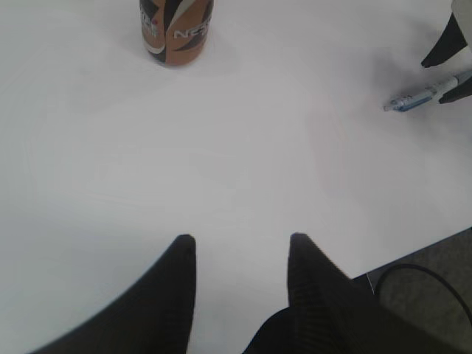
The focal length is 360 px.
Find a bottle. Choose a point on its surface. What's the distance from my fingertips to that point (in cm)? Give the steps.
Where the fingertips would meet: pixel (243, 260), depth: about 12.0 cm
Bottle: pixel (174, 25), depth: about 27.5 cm
Forward = object depth - fingertip depth = 27.5 - 12.0 = 15.5 cm
Right of the fingertips: about -4.9 cm
Down from the fingertips: about -13.7 cm
Distance = sqrt(forward^2 + right^2 + down^2) = sqrt(15.5^2 + (-4.9)^2 + (-13.7)^2) = 21.3 cm
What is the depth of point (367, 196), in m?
0.363
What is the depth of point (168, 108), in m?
0.336
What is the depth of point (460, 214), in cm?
38.2
